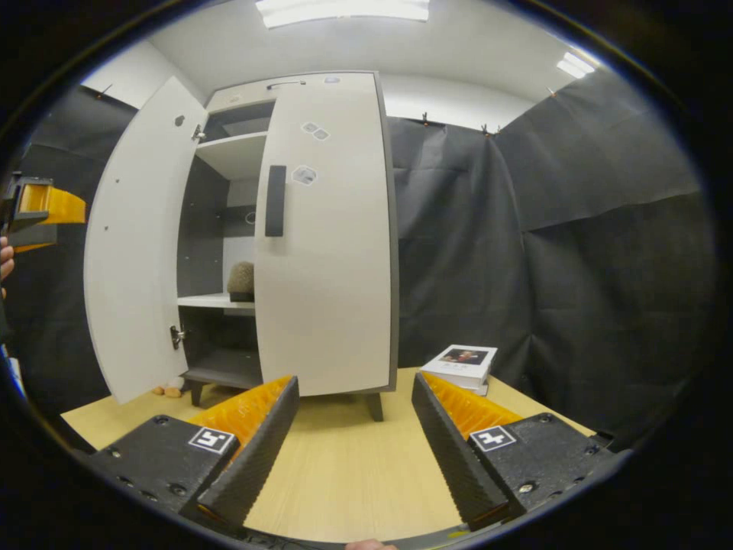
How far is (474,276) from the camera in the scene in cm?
106.1

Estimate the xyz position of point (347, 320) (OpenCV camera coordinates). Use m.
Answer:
(-0.033, 0.093, 0.435)

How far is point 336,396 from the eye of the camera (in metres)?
0.589

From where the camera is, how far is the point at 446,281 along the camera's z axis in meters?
1.060

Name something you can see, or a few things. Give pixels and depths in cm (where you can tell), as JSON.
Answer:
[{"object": "shoe cabinet", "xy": [288, 228], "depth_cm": 40.8}, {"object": "pale wooden tabletop", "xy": [334, 473]}, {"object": "brown shoe", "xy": [240, 281], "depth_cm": 40.8}]

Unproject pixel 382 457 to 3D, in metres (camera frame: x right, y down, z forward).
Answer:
(0.036, 0.378, 0.331)

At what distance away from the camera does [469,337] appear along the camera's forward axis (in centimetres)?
106.5

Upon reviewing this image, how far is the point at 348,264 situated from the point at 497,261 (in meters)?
0.885

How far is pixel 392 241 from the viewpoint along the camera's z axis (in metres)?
0.464

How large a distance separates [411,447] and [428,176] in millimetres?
1136

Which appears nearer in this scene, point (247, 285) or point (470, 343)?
point (247, 285)

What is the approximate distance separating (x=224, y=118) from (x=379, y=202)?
578mm

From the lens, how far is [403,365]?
42.26 inches

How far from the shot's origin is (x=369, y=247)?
449 millimetres

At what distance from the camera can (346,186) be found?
0.440 m

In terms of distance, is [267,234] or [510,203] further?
[510,203]

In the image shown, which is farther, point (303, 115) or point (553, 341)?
point (553, 341)

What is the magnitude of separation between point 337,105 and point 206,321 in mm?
719
